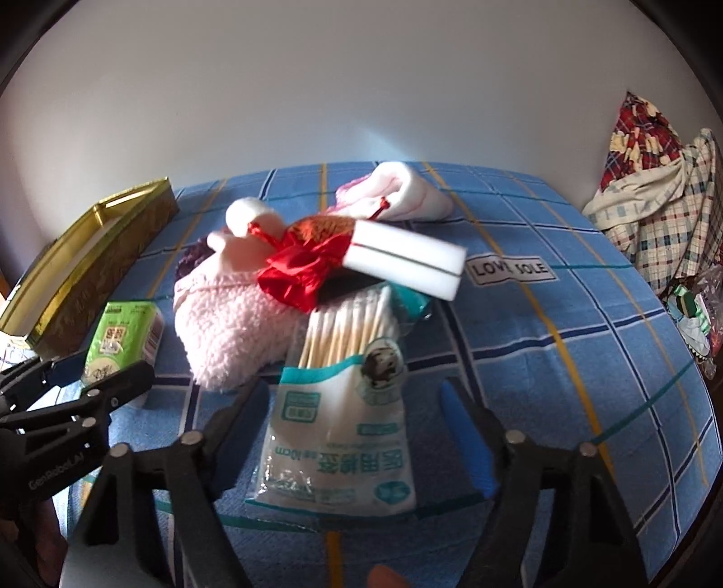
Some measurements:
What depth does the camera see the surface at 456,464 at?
Roughly 10.9cm.
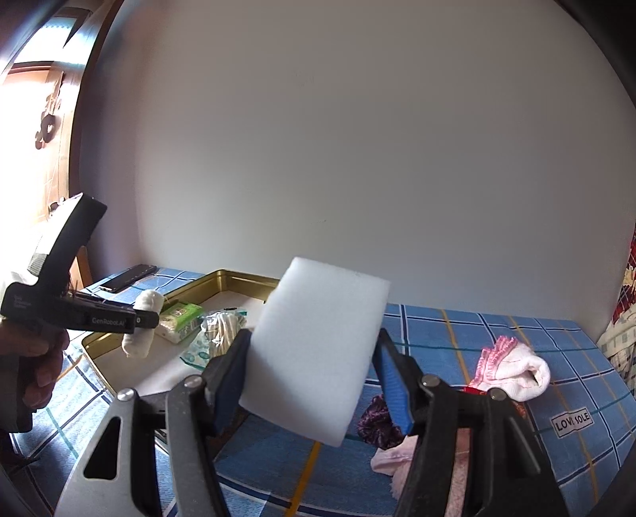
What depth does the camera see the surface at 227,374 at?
Roughly 8.1cm.
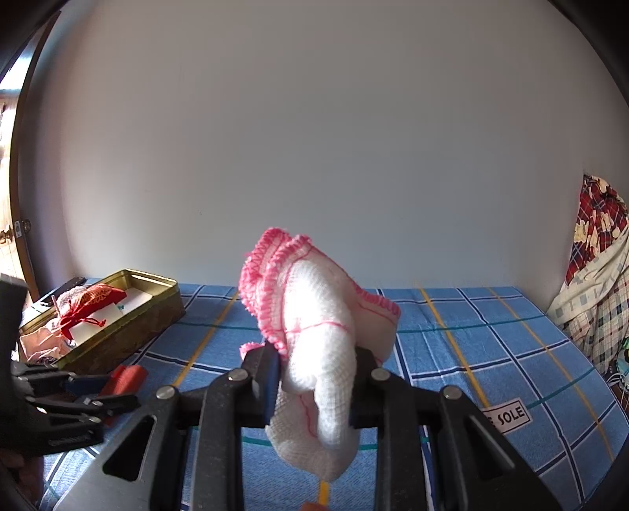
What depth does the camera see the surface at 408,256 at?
Roughly 37.7cm.
